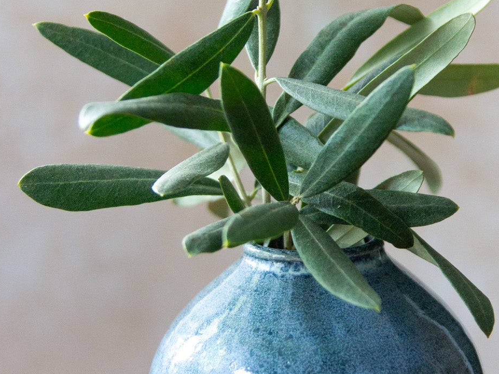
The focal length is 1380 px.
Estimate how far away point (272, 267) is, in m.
0.417
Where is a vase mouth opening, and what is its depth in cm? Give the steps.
Location: (295, 257)
Edges: (243, 255), (383, 248)
Size in the image = √((383 - 243)² + (255 - 248)²) = 140 px
Actual size ≈ 4.3 cm
Depth = focal length × actual size / size in the image = 1380 × 4.3 / 140 = 42.4 cm
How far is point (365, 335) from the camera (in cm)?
40.5
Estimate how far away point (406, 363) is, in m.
0.404
